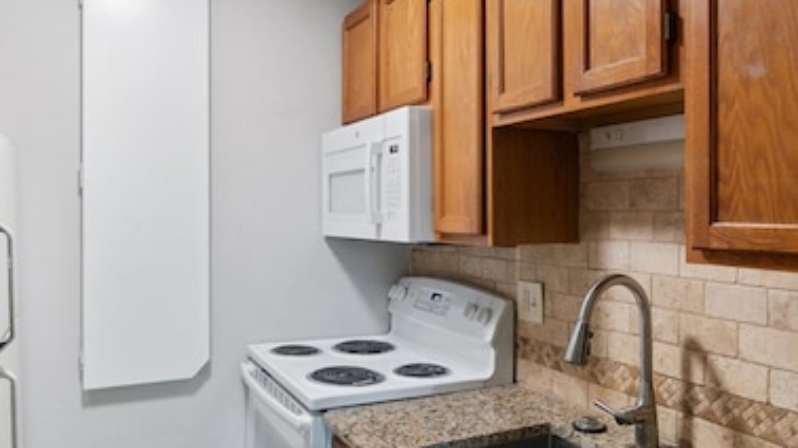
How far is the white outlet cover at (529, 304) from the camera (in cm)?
212.3
